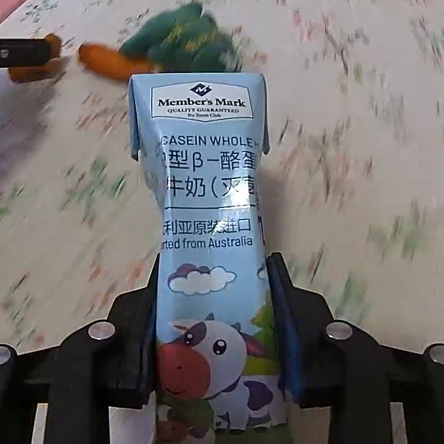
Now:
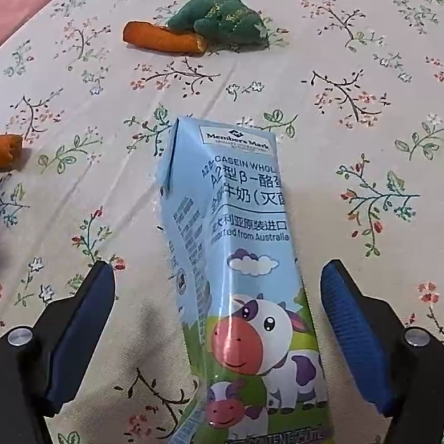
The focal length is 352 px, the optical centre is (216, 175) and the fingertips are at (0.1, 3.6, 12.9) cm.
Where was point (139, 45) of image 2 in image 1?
[95, 69]
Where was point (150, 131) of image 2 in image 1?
[83, 189]
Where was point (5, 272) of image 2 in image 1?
out of view
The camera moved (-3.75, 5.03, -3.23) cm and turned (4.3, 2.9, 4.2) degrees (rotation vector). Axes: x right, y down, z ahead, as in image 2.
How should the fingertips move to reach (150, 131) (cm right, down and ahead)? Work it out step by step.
Match in image 1: (83, 189)
Lens distortion: small
Without the rotation = (83, 189) rotated by (-4.3, -2.9, -4.2) degrees = (64, 227)
Parallax in y = 227 − 131 = 96 px
Pixels from centre = 227 − 175 = 52 px
Depth = (focal length × move down − pixels from centre × move ahead) / parallax = (352 × 5.03 − 52 × (-3.23)) / 96 = (1770.56 − (-167.96)) / 96 = 1938.52 / 96 = 20.2 cm
Right of the camera = (x − centre x) × depth / focal length = (150 − 216) × 20.2 / 352 = -3.8 cm
Down from the camera = (y − centre y) × depth / focal length = (131 − 175) × 20.2 / 352 = -2.5 cm
Offset = (right, down, depth) − fingertips = (-3.8, -2.5, 20.2) − (0.1, 3.6, 12.9) = (-3.9, -6.1, 7.3) cm
Between the fingers? no
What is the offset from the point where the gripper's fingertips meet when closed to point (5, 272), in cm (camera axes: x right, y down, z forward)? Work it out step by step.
Match in image 1: out of view, so can't triangulate
Estimated depth ≈ 15.7 cm
Right of the camera ≈ -11.1 cm
Down from the camera ≈ 5.1 cm
Offset = (right, down, depth) − fingertips = (-11.1, 5.1, 15.7) − (0.1, 3.6, 12.9) = (-11.2, 1.5, 2.8) cm
Between the fingers? no
